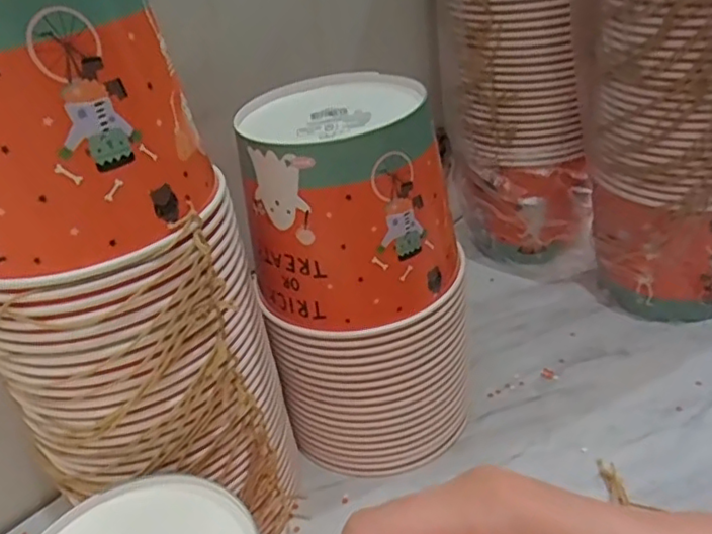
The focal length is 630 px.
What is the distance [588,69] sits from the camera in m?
0.543

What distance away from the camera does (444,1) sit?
61.8cm

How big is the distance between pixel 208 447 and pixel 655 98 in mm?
421

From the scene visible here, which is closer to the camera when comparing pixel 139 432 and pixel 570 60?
pixel 139 432

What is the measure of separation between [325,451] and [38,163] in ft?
1.017

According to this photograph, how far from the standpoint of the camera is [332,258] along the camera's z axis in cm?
40.5

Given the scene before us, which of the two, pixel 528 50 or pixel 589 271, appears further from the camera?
pixel 589 271

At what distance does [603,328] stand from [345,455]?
283 millimetres

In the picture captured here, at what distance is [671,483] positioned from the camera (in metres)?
0.457

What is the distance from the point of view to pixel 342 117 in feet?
1.407

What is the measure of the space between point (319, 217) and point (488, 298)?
0.321 m

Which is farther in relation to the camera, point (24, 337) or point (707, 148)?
point (707, 148)

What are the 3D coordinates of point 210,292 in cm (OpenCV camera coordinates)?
(-8.2, 1.5, 35.7)

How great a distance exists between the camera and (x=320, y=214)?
1.283ft

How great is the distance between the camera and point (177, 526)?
337 mm

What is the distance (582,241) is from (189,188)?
46.9 centimetres

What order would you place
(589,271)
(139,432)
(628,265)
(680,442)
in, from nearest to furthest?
(139,432), (680,442), (628,265), (589,271)

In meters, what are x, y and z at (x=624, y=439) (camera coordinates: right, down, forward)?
(0.211, 0.136, 0.497)

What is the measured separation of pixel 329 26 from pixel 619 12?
254 mm

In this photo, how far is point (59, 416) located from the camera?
0.363 meters

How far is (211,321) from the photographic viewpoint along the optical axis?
362 millimetres

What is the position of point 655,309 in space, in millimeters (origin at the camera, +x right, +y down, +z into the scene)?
(287, 41, 605)

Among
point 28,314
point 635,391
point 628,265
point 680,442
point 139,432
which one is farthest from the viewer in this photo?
point 628,265
